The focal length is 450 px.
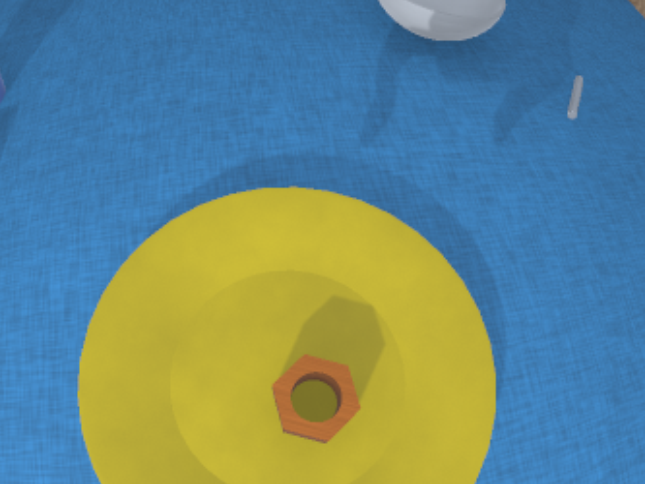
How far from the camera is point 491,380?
222 millimetres

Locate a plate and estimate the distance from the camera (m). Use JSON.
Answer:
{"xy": [221, 359], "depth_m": 0.230}

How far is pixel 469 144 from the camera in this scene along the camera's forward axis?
1.069ft

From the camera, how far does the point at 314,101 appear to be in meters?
0.331

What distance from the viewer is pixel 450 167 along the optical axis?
312 mm

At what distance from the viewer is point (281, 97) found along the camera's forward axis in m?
0.330

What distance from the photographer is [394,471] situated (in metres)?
0.206

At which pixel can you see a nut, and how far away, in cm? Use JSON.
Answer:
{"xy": [316, 372], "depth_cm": 21.3}

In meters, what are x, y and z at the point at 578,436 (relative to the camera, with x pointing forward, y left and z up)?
(0.228, -0.159, -0.114)

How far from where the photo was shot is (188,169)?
0.959ft

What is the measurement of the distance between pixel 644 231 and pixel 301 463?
0.321 metres

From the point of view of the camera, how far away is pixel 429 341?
9.42 inches

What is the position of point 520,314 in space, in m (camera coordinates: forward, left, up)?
(0.263, -0.125, -0.043)
